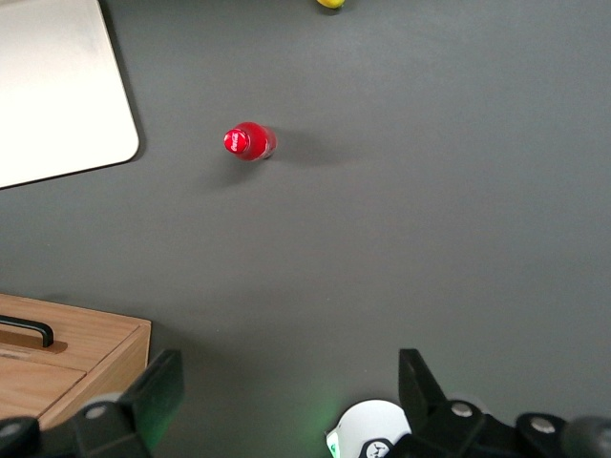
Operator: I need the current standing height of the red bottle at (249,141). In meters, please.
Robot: The red bottle at (249,141) rises 0.146 m from the work surface.
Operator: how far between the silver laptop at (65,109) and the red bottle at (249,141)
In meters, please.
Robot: distance from the silver laptop at (65,109) to the red bottle at (249,141) is roughly 0.352 m
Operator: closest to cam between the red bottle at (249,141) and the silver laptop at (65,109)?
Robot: Weighing the red bottle at (249,141) against the silver laptop at (65,109) for camera distance, the nearer is the red bottle.
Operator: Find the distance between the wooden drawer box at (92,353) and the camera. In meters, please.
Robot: The wooden drawer box at (92,353) has a depth from the camera of 0.560 m.
